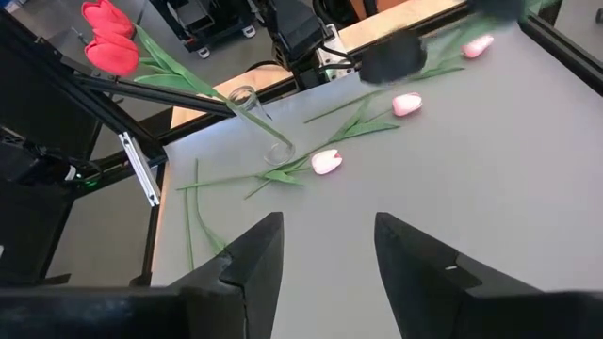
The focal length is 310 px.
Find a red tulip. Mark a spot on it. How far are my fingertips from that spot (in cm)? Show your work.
Where the fingertips would meet: at (332, 222), depth ≈ 10.9 cm
Red tulip: at (111, 52), depth ≈ 30.0 cm
Ahead = object depth - fingertip depth = 30.0 - 10.9 = 19.1 cm
Right of the fingertips ≈ -20.0 cm
Down from the fingertips ≈ -13.6 cm
Straight-line distance = √(ahead² + right² + down²) = √(19.1² + (-20.0)² + (-13.6)²) = 30.8 cm
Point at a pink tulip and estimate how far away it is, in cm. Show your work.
Location: (327, 159)
Edges: (312, 168), (339, 154)
Span in the image = √((339 - 312)² + (168 - 154)²) = 30 px
True span ≈ 4.7 cm
Distance = focal length × true span / span in the image = 310 × 4.7 / 30 = 48.6 cm
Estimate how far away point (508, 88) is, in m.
0.453
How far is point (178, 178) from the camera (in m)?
0.607
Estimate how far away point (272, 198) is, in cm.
50.0
